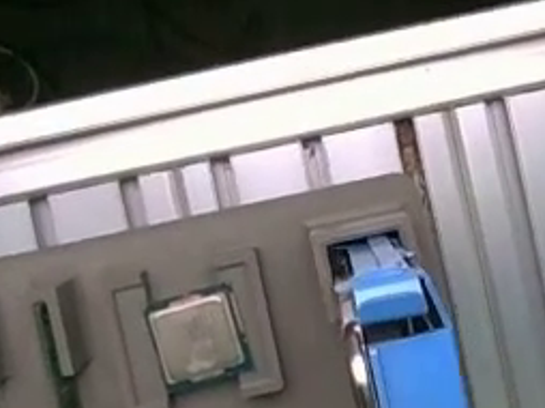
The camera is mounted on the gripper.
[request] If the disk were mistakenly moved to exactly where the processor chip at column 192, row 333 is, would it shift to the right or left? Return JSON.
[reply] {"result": "left"}
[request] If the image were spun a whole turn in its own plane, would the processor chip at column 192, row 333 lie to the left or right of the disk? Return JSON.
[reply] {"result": "left"}
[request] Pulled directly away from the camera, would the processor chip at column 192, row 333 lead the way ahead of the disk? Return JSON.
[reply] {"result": "yes"}
